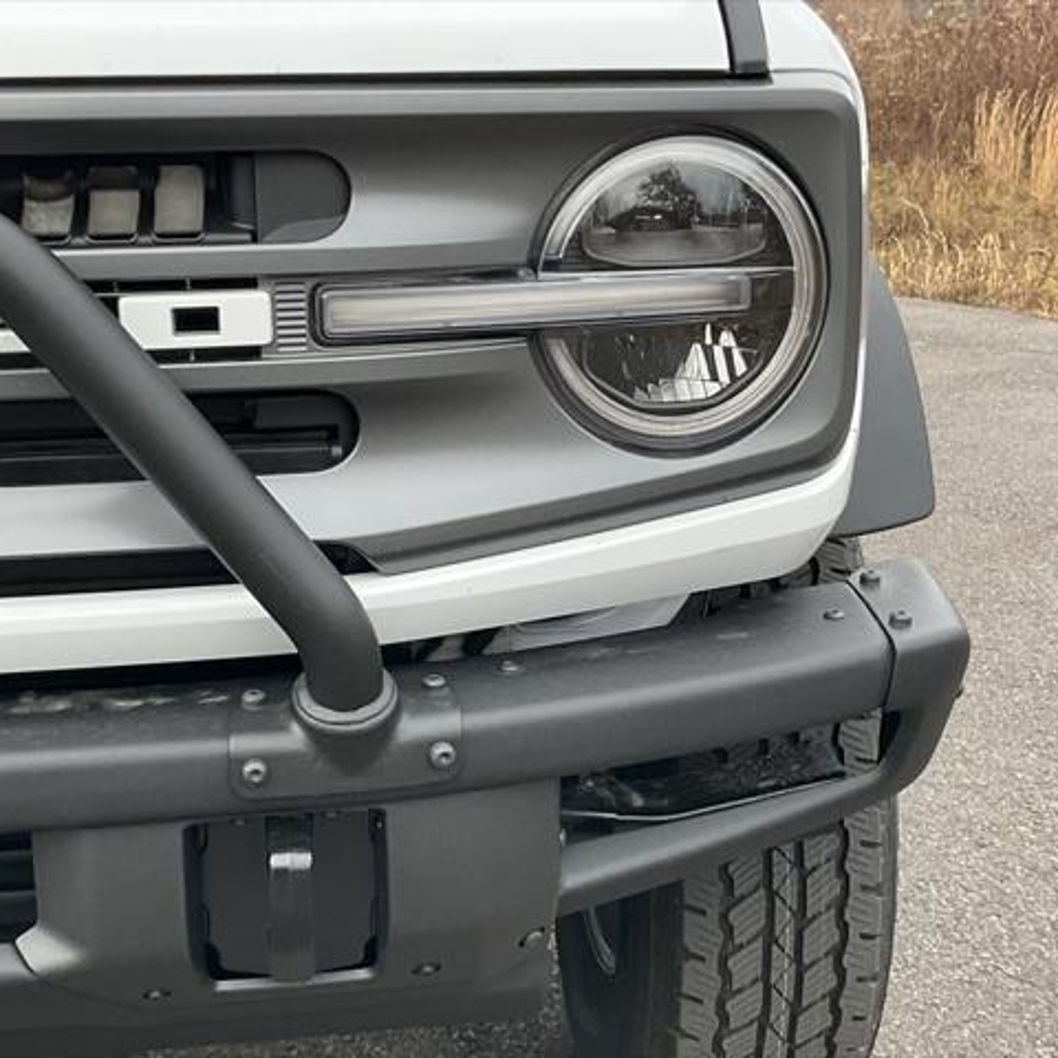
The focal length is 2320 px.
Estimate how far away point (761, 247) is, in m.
1.651
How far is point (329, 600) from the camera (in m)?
1.544
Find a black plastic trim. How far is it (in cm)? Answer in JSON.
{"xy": [889, 426], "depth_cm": 183.5}
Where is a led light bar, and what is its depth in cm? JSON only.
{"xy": [534, 300], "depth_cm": 160.3}
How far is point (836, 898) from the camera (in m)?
1.935
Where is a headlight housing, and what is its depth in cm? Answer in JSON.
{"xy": [693, 241], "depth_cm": 164.1}
